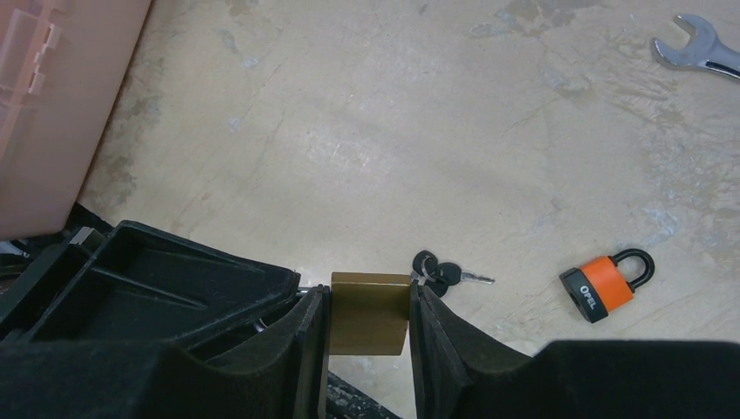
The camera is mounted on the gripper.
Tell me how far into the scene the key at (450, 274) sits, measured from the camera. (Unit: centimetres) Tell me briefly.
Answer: The camera is separated from the key at (450, 274) by 36.0 cm.
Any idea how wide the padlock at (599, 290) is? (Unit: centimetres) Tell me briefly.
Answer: The padlock at (599, 290) is roughly 4.3 cm across.
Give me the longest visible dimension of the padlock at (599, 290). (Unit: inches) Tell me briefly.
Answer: From one end to the other, the padlock at (599, 290) is roughly 3.0 in.
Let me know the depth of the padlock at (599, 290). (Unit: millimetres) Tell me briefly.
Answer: Looking through the camera, the padlock at (599, 290) is about 317 mm away.
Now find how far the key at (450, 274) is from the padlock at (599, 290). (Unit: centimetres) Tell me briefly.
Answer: Between the padlock at (599, 290) and the key at (450, 274), the distance is 12.6 cm.
